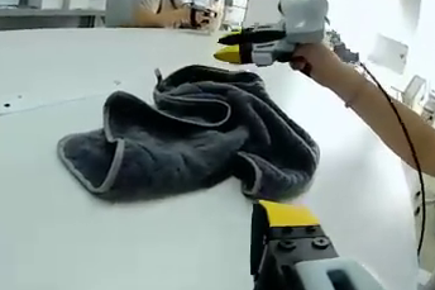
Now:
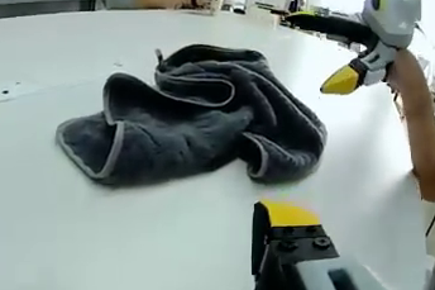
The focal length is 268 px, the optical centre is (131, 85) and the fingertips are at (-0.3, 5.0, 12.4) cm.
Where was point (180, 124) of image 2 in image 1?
[177, 143]
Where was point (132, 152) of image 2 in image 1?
[131, 169]
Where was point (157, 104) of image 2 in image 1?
[155, 123]
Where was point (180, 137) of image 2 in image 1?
[177, 155]
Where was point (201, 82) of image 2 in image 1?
[199, 102]
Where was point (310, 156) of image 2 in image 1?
[303, 175]
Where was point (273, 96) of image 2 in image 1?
[268, 117]
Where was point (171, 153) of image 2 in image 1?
[169, 170]
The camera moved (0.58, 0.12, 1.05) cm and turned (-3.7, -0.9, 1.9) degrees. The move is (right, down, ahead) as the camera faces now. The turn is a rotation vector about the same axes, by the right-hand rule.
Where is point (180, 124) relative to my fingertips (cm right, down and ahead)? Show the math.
Same point in image 1: (177, 143)
Lens distortion: small
With the camera's turn undone = (177, 143) rotated by (3.7, 0.9, -1.9) degrees = (182, 124)
Parallax in x = 182 - 180 = 2 px, too small to triangulate
Depth by eye: about 30.4 cm
Right of the camera: about 5.7 cm
Down from the camera: about 4.6 cm
Offset = (right, down, depth) - fingertips = (5.7, 4.6, 30.4) - (-0.3, 5.0, 12.4) = (6.0, -0.4, 18.0) cm
Would closing now pinch that exact spot? no
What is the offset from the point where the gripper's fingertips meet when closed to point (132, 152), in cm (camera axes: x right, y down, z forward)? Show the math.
Same point in image 1: (131, 169)
Lens distortion: small
With the camera's turn undone = (131, 169) rotated by (3.7, 0.9, -1.9) degrees = (138, 150)
Parallax in x = 138 - 132 = 6 px, too small to triangulate
Depth by eye: about 22.7 cm
Right of the camera: about 0.1 cm
Down from the camera: about 5.9 cm
Offset = (right, down, depth) - fingertips = (0.1, 5.9, 22.7) - (-0.3, 5.0, 12.4) = (0.4, 0.9, 10.3) cm
Would closing now pinch that exact spot? no
